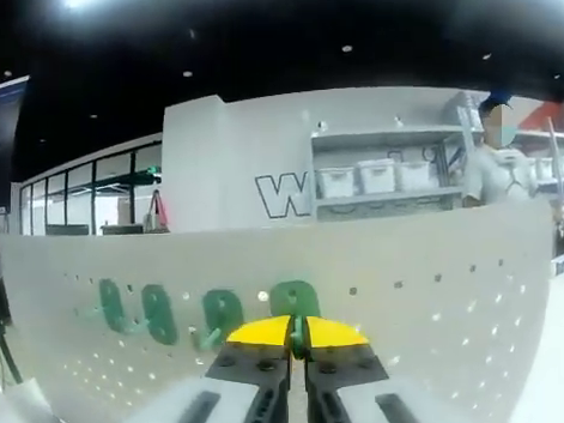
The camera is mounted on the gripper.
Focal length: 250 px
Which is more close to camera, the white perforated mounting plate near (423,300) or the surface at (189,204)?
The white perforated mounting plate near (423,300).
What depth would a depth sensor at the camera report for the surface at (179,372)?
Approximately 0.15 m.
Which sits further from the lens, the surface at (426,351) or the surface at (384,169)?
The surface at (384,169).
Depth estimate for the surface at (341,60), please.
Approximately 2.17 m.
